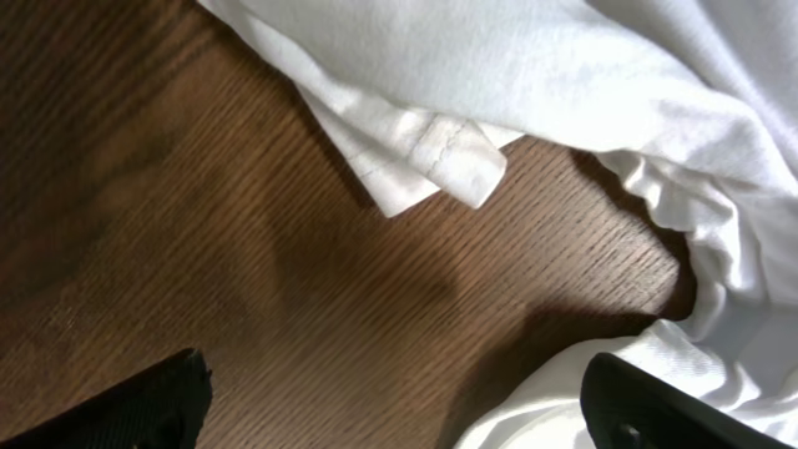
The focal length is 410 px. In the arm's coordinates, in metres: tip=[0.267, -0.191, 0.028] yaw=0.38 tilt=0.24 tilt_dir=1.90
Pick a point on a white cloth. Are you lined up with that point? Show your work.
White cloth: pixel (650, 81)
Where the gripper would land: (393, 306)
Error right in the picture ~ 0.051 m
Error up in the picture ~ 0.065 m
Picture right, in the arm's axes = (cos(yaw), sin(yaw)) = (cos(0.38), sin(0.38)) = (0.929, 0.371)
Picture up, in the arm's axes = (-sin(yaw), cos(yaw)) = (-0.371, 0.929)
Move = error right * picture right + error up * picture up = 0.051 * (0.929, 0.371) + 0.065 * (-0.371, 0.929) = (0.023, 0.079) m
New position = tip + move = (0.267, -0.191) + (0.023, 0.079) = (0.290, -0.112) m
Length of the move = sqrt(0.023**2 + 0.079**2) = 0.082 m
Lined up (within 0.02 m)? 0.082 >= 0.02, so no
